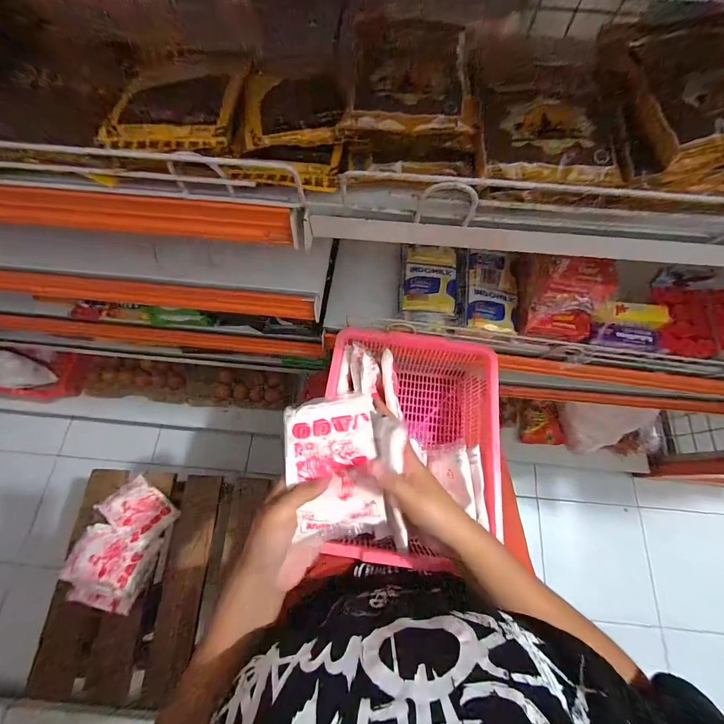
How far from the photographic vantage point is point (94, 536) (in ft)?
1.904

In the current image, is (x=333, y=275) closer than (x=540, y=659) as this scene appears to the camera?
No

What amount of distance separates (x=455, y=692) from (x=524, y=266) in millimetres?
492

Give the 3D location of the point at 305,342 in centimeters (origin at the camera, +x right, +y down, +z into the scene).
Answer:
(-9.9, -3.4, 57.4)

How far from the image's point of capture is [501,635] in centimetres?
24.6

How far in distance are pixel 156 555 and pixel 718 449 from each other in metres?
1.313

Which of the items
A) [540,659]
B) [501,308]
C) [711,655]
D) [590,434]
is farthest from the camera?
[711,655]

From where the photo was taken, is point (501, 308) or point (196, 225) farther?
point (501, 308)

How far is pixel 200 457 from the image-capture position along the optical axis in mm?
1128

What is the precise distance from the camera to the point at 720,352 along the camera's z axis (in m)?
0.466

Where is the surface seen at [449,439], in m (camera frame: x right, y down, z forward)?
(0.135, 0.120, 0.513)

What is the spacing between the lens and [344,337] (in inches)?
19.31

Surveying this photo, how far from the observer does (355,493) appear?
0.305 metres

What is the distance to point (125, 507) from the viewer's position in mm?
604

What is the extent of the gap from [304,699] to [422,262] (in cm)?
48.7

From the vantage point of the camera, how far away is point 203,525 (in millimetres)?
625

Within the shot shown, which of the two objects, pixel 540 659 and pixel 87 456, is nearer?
pixel 540 659

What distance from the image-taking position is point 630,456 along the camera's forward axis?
3.076ft

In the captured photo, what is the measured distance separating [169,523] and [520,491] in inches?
39.14

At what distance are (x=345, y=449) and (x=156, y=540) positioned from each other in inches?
20.42

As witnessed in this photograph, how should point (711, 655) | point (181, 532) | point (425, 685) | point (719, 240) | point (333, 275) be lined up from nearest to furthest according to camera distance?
1. point (425, 685)
2. point (719, 240)
3. point (333, 275)
4. point (181, 532)
5. point (711, 655)

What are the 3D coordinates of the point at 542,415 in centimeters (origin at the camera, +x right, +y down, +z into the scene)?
(50.9, 15.0, 93.2)

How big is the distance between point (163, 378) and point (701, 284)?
1.216 meters
